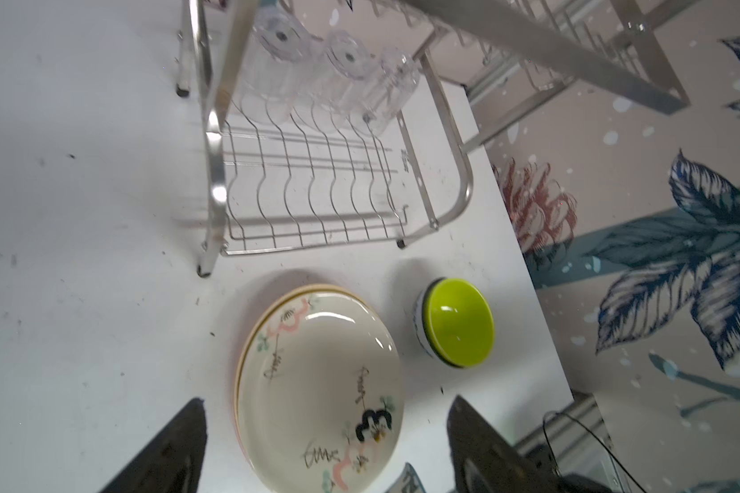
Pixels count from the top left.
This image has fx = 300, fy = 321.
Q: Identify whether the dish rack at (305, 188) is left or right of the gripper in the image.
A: left
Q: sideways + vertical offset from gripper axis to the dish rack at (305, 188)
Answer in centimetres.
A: 2.5 centimetres to the left, 4.8 centimetres down
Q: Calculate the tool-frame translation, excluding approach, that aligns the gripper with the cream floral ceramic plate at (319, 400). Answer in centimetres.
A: 0.4 centimetres to the left, 21.2 centimetres down
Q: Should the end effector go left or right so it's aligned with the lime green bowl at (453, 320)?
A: right
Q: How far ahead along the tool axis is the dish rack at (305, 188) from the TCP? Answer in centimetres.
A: 36.3 centimetres
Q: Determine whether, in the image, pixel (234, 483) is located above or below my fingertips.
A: below
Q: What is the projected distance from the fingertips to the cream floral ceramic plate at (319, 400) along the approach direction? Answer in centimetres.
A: 16.2 centimetres
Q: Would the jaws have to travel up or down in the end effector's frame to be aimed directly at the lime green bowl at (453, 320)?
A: down
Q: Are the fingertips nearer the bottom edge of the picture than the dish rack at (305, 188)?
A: yes
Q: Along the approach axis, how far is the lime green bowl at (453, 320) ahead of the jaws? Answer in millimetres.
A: 287 millimetres
